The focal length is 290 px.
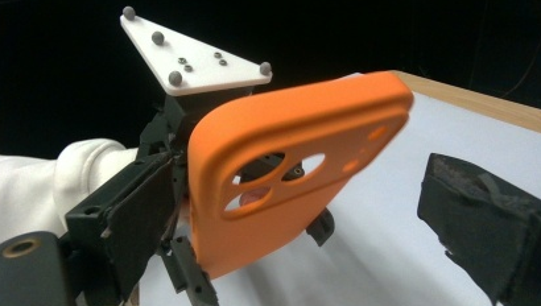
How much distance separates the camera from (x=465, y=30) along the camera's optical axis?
4.016 ft

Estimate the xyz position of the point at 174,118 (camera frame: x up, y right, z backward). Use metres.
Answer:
(0.021, -0.056, -0.168)

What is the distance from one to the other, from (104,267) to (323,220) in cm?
13.8

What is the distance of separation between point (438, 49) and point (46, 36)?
1.534 meters

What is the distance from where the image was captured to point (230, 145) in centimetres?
7.8

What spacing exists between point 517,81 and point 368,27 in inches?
27.47

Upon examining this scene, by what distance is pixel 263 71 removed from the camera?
0.533 ft

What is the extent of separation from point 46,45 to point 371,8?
1266mm

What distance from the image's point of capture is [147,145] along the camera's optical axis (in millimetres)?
182

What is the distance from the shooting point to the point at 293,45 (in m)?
1.198

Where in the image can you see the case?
[298, 165]

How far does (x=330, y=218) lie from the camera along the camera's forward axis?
182mm

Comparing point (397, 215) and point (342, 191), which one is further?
point (342, 191)

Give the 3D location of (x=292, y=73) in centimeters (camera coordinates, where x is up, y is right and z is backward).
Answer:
(34.9, 9.5, -125.4)

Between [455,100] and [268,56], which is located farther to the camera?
[268,56]

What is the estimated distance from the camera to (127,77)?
88.6 cm

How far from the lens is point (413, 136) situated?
40.8 centimetres

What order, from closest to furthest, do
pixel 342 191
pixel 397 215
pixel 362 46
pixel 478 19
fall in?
pixel 397 215 < pixel 342 191 < pixel 478 19 < pixel 362 46
